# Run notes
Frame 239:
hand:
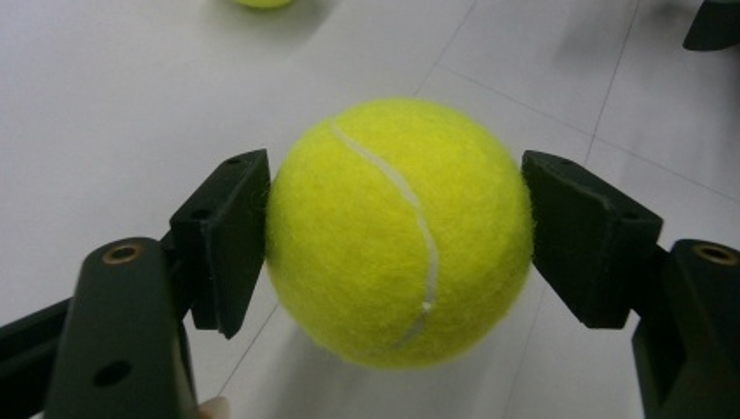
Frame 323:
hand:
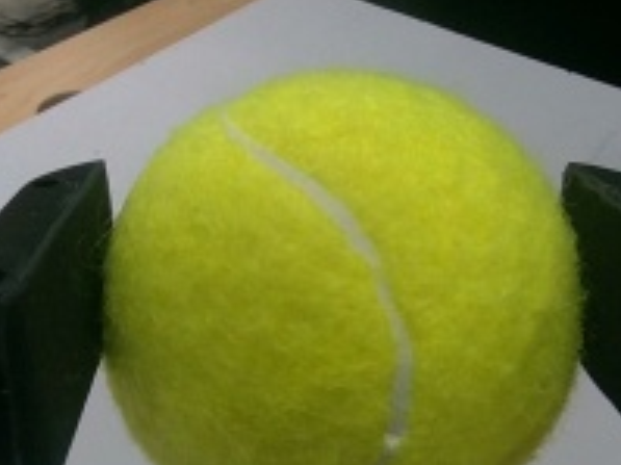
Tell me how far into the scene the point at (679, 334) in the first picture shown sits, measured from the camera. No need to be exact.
3 inches
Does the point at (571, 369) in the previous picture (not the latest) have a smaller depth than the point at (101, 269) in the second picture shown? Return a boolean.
False
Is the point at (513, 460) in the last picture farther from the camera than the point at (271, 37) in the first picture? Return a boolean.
False
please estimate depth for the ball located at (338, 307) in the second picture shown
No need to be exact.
3 inches
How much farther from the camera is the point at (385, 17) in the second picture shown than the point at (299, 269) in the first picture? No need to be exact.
19 inches
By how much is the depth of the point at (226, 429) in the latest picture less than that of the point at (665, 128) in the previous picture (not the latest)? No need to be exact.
5 inches
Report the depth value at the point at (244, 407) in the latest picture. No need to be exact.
3 inches
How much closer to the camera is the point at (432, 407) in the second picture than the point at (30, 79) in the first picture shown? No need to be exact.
4 inches
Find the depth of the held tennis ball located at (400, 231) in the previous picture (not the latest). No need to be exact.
3 inches
